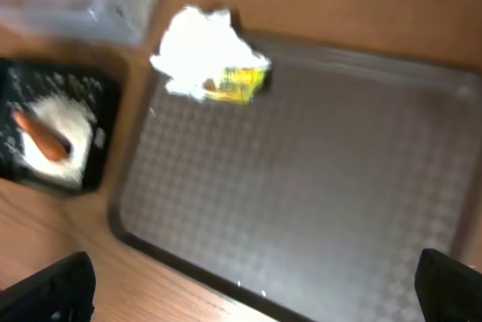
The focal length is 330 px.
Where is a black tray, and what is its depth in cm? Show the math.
Position in the image: (17, 82)
Edge pixels: (26, 184), (58, 64)
Apparent span = √((58 - 26)² + (184 - 64)²) = 124 px
True span ≈ 19.0 cm
Distance = focal length × true span / apparent span = 330 × 19.0 / 124 = 50.6 cm
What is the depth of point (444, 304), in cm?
8.1
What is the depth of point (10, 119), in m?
0.544
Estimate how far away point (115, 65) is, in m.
0.481
